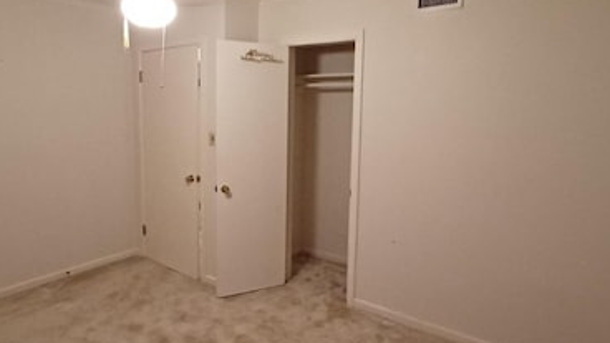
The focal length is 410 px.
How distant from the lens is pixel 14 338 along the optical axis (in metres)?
2.59

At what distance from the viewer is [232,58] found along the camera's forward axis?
3059 mm

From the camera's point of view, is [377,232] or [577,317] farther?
[377,232]

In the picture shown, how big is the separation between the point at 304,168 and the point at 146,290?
1.90 metres

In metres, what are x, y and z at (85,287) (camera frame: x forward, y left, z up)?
(3.35, 1.84, -0.96)

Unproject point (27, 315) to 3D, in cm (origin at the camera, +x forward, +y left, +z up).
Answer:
(289, 201, -104)

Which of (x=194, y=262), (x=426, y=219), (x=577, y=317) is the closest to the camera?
(x=577, y=317)

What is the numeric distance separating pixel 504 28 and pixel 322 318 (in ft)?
7.38

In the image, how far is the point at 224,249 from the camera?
10.7ft

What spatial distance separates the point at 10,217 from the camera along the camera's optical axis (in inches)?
124

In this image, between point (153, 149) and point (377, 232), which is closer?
point (377, 232)

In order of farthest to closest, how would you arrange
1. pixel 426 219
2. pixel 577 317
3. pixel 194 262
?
1. pixel 194 262
2. pixel 426 219
3. pixel 577 317

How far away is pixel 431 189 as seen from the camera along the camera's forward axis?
2.78 meters

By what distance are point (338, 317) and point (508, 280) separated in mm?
1166

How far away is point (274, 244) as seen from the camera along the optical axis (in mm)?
3486

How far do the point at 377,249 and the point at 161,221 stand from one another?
6.83 feet

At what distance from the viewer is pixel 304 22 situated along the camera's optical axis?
3.19 m

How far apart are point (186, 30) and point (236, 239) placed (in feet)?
6.04

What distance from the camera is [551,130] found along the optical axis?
2355 millimetres

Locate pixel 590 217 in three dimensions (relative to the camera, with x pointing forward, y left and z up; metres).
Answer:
(2.30, -1.54, -0.25)

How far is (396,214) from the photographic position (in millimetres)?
2944

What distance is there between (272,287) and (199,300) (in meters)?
0.62

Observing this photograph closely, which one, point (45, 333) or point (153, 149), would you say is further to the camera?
point (153, 149)
